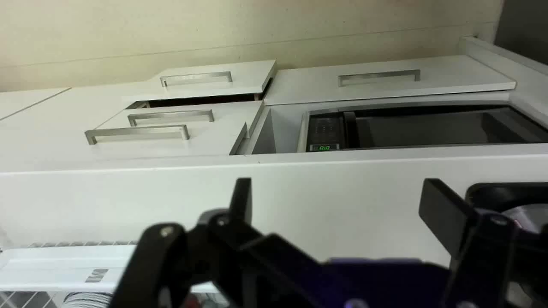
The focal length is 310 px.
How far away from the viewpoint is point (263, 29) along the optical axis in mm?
1373

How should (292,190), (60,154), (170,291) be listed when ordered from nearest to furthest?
(170,291) → (292,190) → (60,154)

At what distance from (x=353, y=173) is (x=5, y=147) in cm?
86.9

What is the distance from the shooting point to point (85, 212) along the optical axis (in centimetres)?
66.3

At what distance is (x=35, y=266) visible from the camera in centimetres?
63.6

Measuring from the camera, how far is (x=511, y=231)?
109 millimetres

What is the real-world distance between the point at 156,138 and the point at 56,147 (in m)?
0.259

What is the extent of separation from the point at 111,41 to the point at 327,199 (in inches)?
54.50

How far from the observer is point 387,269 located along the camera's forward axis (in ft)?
0.303

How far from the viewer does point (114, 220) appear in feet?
2.180

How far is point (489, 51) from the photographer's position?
1.033 meters

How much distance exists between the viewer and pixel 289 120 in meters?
0.981

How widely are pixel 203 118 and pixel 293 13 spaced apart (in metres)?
0.753

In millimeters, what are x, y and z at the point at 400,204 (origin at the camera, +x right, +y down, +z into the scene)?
(230, 91, 578)

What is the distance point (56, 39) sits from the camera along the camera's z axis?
4.928 feet

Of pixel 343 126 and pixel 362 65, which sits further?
pixel 362 65

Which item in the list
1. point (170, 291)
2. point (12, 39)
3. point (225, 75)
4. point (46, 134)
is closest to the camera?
point (170, 291)

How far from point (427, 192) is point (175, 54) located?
4.938ft

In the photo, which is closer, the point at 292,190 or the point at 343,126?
the point at 292,190

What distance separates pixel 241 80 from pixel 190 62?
544 millimetres

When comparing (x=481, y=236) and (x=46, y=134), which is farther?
(x=46, y=134)

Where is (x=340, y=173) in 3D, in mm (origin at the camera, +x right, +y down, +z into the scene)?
(114, 34, 557)

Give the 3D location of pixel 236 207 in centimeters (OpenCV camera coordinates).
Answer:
(-1.6, 2.1, 12.7)
